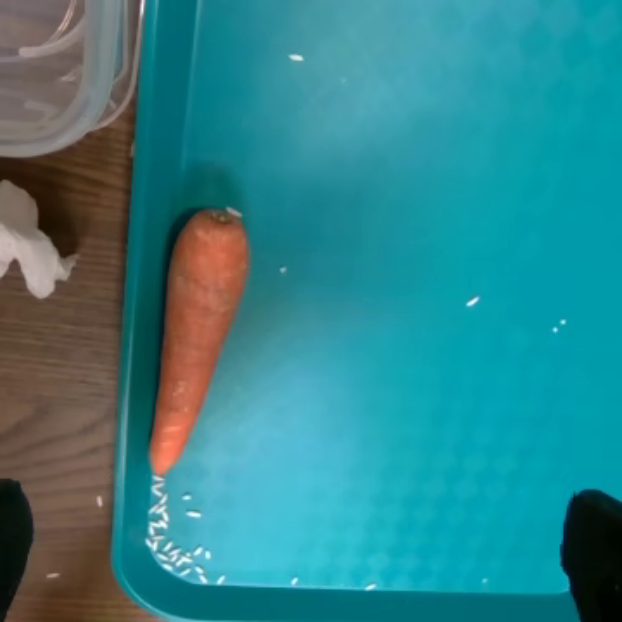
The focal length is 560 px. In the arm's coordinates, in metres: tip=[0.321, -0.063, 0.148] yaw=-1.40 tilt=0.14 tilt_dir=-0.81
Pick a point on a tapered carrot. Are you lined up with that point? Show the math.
Tapered carrot: at (197, 329)
Going straight down, the gripper lands at: (254, 258)
Offset right in the picture ≈ -0.024 m
Offset up in the picture ≈ -0.021 m
Picture right, in the arm's axes = (cos(yaw), sin(yaw)) = (cos(-1.40), sin(-1.40)) = (0.170, -0.985)
Picture up, in the arm's axes = (-sin(yaw), cos(yaw)) = (0.985, 0.170)
Move = offset right × picture right + offset up × picture up = -0.024 × (0.170, -0.985) + (-0.021) × (0.985, 0.170) = (-0.025, 0.020) m
New position = tip + move = (0.321, -0.063) + (-0.025, 0.020) = (0.296, -0.043) m
Length of the move = √((-0.025)² + 0.020²) = 0.032 m
Lined up (within 0.02 m)? 0.032 ≥ 0.02, so no
